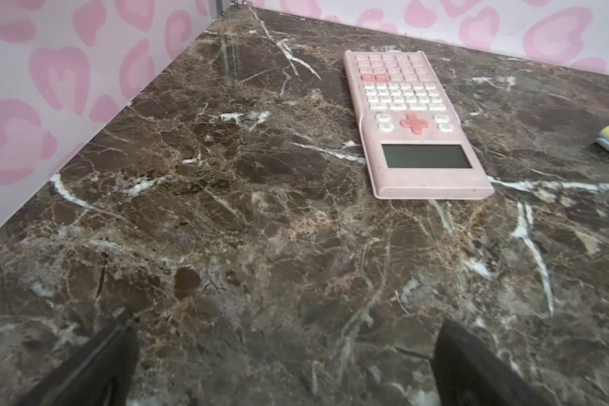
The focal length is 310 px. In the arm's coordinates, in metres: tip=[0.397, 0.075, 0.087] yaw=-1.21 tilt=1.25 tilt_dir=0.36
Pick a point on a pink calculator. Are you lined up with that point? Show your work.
Pink calculator: at (410, 112)
Spot straight below the gripper: (284, 388)
Gap right in the picture ~ 0.105 m
Gap up in the picture ~ 0.176 m
Picture right, in the arm's axes = (cos(yaw), sin(yaw)) = (cos(-1.21), sin(-1.21)) = (0.353, -0.936)
Picture up, in the arm's axes = (-sin(yaw), cos(yaw)) = (0.936, 0.353)
Move = gap right * picture right + gap up * picture up = 0.105 * (0.353, -0.936) + 0.176 * (0.936, 0.353) = (0.202, -0.036) m
Target = tip + move = (0.397, 0.075) + (0.202, -0.036) = (0.599, 0.039) m
Distance to move = sqrt(0.202**2 + (-0.036)**2) = 0.205 m
Lined up (within 0.02 m)? 0.205 >= 0.02, so no
